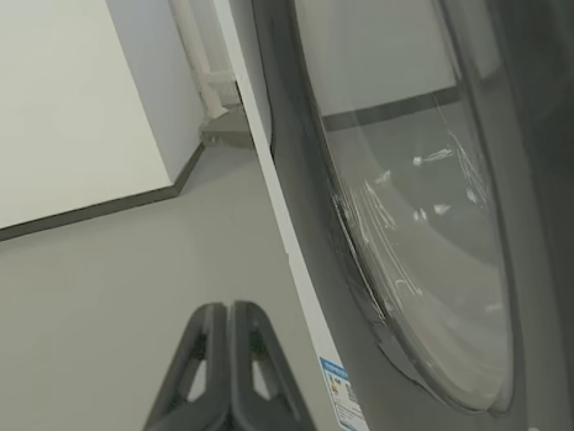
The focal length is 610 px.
Is it more than 0.6 meters from the camera to pixel (x=198, y=230)? (Y/N) Y
How far apart are pixel (x=70, y=66) and pixel (x=49, y=122) in real space, point to point? Tell me briefly. Pixel (x=49, y=122) lies at a distance from pixel (x=70, y=66) of about 0.17 meters.
How far is pixel (x=70, y=66) from where the picture was taken? Tell me briefly. Pixel (x=70, y=66) has a depth from the camera of 1.46 meters.
